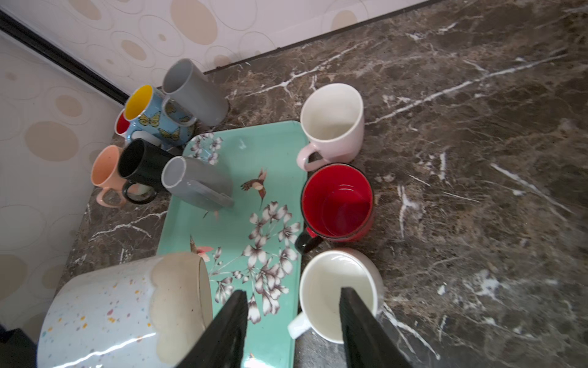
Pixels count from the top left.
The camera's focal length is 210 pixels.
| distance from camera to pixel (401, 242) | 11.1 in |
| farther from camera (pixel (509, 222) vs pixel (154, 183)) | pixel (154, 183) |
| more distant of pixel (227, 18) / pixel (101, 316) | pixel (227, 18) |
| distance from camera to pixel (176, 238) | 16.8 in |
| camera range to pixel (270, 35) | 19.9 in |
